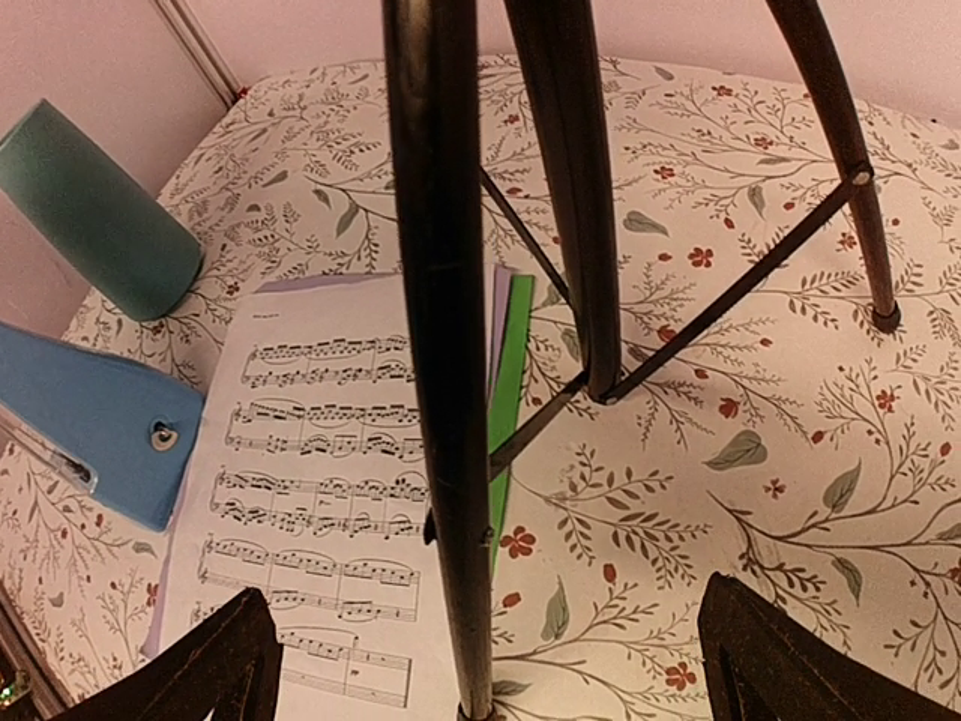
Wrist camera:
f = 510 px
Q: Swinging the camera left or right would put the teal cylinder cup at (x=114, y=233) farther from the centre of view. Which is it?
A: right
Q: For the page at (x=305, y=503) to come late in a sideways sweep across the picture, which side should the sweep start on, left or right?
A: right
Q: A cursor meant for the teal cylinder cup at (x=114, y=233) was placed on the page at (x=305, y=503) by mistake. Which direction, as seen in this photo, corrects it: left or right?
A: left
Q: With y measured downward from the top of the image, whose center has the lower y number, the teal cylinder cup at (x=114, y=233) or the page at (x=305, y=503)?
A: the teal cylinder cup
